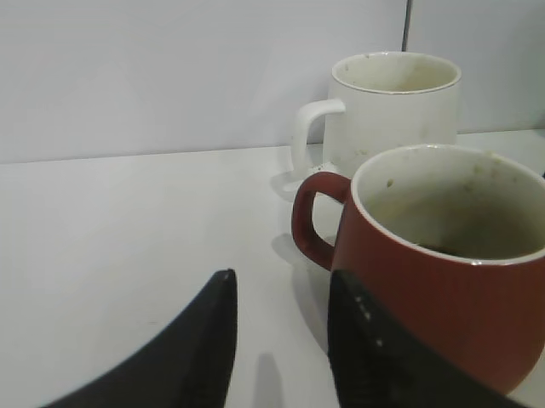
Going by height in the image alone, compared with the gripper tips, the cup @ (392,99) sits higher.
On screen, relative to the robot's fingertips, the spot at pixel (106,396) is lower.
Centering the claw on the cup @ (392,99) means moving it 2.5 in right and 1.5 in up.
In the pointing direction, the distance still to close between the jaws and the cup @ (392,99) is 5.5 in.
